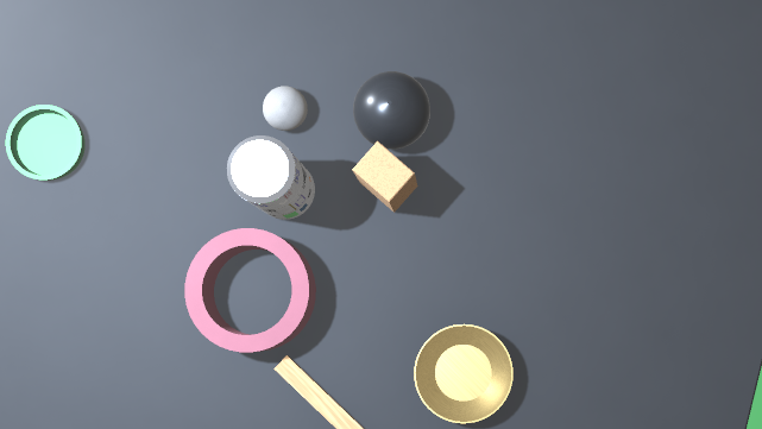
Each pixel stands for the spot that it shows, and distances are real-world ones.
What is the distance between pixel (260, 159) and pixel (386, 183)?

108mm.

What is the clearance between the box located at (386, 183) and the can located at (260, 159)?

40mm.

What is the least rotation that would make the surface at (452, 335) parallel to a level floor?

54 deg.

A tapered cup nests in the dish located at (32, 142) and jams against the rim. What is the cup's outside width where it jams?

59mm.

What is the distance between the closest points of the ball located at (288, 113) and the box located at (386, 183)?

70mm.

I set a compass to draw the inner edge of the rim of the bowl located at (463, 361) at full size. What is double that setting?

82mm.

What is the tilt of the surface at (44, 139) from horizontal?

0 deg.

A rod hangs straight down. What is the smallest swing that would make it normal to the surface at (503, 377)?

55 deg.

